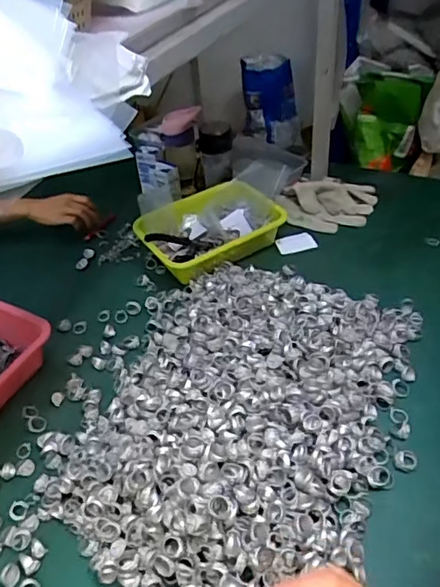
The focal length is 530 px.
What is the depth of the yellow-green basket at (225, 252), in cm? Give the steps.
Edges: (153, 256), (274, 201)
Actual size ≈ 27.0 cm
Size in the image = sqrt((274 - 153)^2 + (256 - 201)^2) = 133 px
Depth = focal length * actual size / size in the image = 530 * 27.0 / 133 = 107.6 cm
